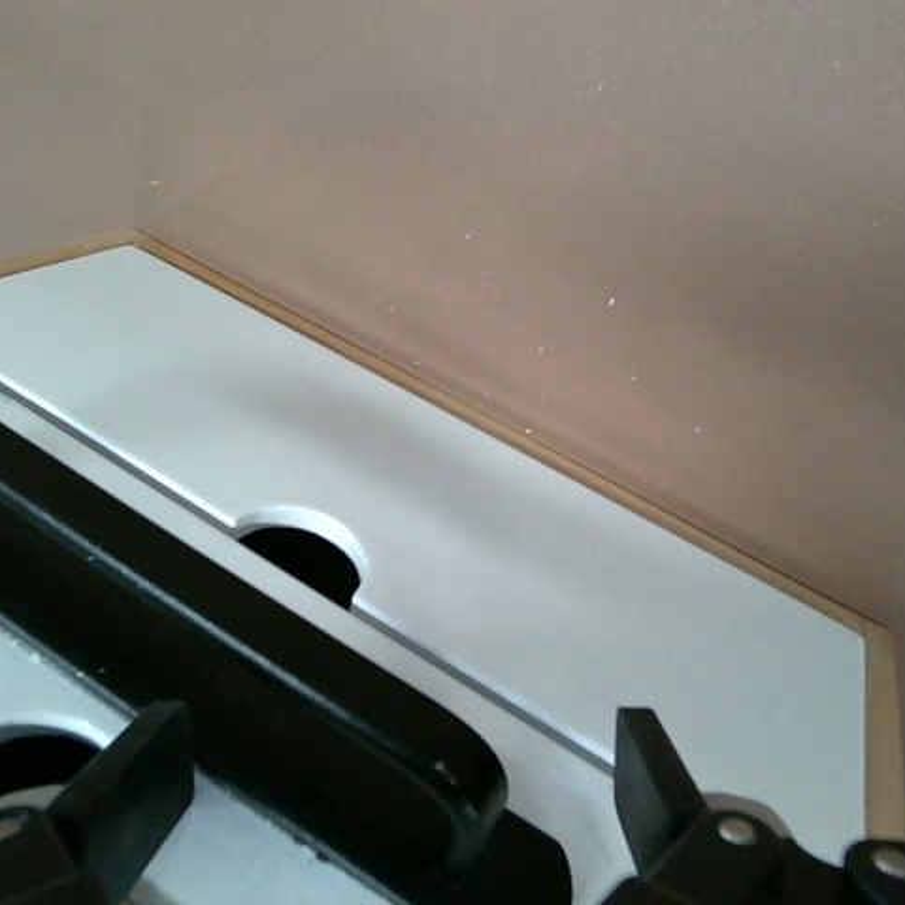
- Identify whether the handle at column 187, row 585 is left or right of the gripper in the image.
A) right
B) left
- B
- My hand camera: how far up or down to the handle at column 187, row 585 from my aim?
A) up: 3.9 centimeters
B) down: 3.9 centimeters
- A
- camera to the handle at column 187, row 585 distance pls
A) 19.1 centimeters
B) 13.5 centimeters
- B
